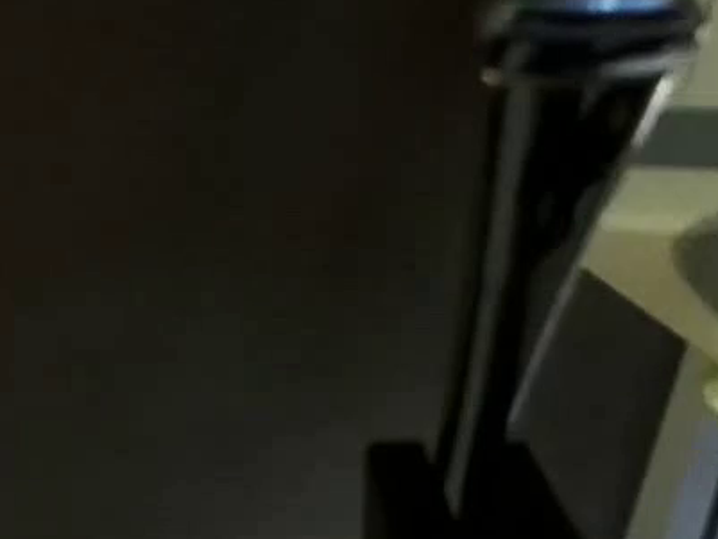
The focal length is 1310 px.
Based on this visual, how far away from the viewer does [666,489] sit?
120.7 cm

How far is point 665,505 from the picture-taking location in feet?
3.953

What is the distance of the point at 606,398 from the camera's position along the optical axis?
1.172 meters

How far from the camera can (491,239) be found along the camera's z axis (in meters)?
0.133

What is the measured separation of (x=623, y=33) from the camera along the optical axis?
115mm

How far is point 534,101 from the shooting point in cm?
11.8

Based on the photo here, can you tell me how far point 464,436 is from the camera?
153mm

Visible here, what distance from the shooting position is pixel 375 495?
157 millimetres
